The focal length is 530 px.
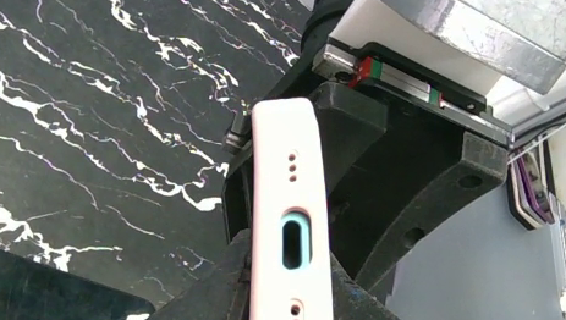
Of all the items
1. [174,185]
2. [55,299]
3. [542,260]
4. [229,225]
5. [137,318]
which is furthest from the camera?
[542,260]

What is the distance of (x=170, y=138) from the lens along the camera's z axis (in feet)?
1.615

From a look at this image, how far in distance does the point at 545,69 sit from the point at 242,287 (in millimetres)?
88

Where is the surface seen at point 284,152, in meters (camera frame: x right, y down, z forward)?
(0.000, -0.001, 0.099)

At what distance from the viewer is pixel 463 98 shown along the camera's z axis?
178 mm

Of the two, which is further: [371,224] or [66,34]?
[66,34]

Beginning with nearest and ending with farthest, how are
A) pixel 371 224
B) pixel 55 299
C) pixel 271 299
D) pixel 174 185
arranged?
pixel 271 299 < pixel 371 224 < pixel 55 299 < pixel 174 185

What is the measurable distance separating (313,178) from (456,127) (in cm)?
9.7

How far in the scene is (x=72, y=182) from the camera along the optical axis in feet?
1.351

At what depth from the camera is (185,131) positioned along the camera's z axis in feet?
1.667

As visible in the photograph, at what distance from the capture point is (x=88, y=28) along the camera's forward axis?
1.606ft

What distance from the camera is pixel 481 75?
0.574ft

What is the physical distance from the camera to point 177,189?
471mm

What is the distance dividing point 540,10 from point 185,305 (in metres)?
0.100

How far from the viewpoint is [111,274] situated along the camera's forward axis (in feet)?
1.307

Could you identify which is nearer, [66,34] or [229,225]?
[229,225]

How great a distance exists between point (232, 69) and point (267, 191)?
1.683 ft

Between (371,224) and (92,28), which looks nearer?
(371,224)

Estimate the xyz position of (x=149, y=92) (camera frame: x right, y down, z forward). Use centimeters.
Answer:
(-12.5, -6.3, 50.1)

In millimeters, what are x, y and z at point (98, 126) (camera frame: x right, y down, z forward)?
(-156, -28, 449)

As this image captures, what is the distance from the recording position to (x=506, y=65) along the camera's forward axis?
0.409 ft
